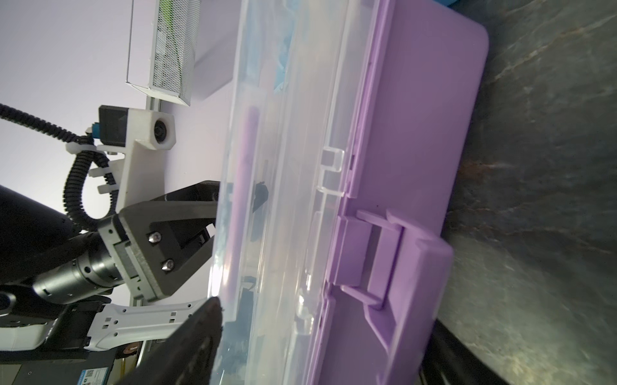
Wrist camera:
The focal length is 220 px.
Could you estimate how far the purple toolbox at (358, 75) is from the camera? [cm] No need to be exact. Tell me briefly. Estimated at 9 centimetres.
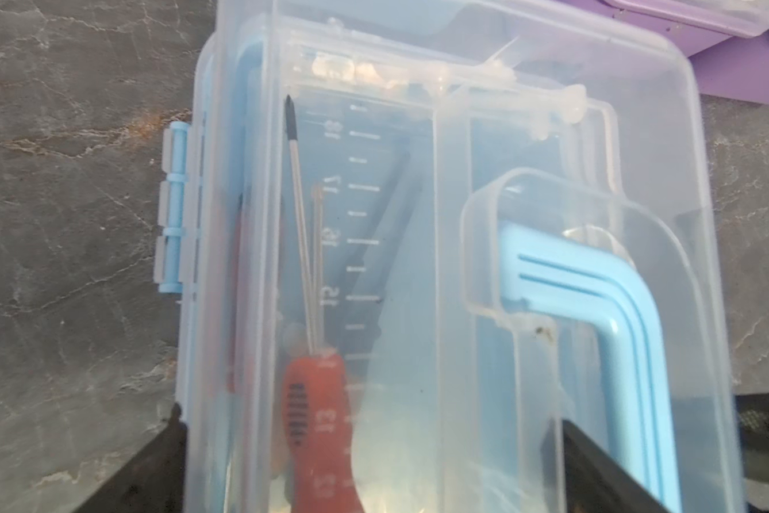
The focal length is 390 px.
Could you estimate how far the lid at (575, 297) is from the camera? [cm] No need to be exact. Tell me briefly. Estimated at 9 centimetres.
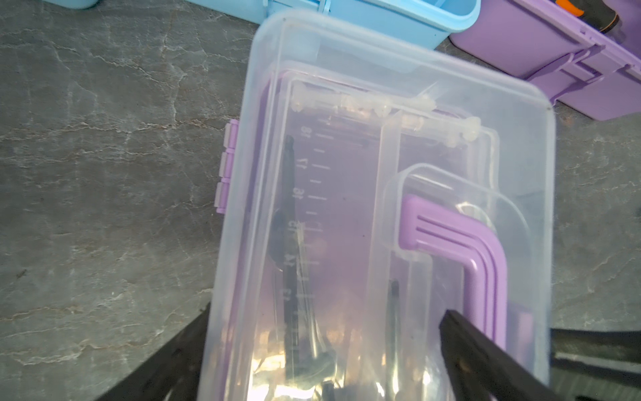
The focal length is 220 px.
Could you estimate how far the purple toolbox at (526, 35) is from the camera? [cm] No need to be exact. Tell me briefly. Estimated at 21 centimetres.
